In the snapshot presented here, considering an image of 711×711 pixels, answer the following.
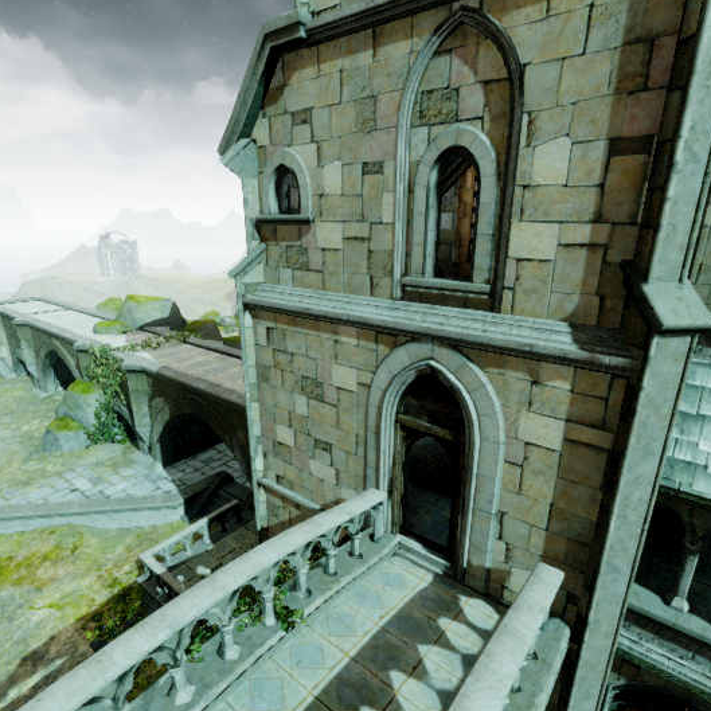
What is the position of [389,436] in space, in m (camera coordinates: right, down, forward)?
(0.62, 1.50, 7.85)

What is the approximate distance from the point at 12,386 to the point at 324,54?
33.1 meters

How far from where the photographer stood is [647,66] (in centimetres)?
471

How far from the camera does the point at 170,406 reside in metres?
18.0

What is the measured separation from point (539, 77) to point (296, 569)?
743 centimetres

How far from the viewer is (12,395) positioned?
28452 millimetres

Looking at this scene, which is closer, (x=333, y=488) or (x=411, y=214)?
(x=411, y=214)

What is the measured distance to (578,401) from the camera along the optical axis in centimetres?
567

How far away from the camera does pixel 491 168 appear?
5.99m

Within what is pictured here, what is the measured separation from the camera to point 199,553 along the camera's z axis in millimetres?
14776

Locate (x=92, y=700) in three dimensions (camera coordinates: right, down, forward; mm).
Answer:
(-2565, 3372, 4124)

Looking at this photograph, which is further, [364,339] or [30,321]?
[30,321]

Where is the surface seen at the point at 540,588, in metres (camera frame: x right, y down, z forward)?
(2.50, 3.14, 5.64)

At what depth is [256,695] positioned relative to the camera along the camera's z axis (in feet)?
17.4

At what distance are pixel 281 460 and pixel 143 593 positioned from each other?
8564mm

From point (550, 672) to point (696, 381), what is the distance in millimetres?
4874

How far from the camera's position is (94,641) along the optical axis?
12564mm

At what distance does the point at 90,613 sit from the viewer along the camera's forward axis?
13.8 m

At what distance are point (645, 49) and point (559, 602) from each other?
24.1 ft

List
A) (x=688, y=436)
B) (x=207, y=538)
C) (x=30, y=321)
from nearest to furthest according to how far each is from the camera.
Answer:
(x=688, y=436) → (x=207, y=538) → (x=30, y=321)

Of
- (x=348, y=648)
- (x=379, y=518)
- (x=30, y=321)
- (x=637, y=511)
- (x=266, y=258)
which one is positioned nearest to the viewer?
(x=637, y=511)

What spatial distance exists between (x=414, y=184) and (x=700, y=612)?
8.31 metres

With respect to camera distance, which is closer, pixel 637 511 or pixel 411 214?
pixel 637 511
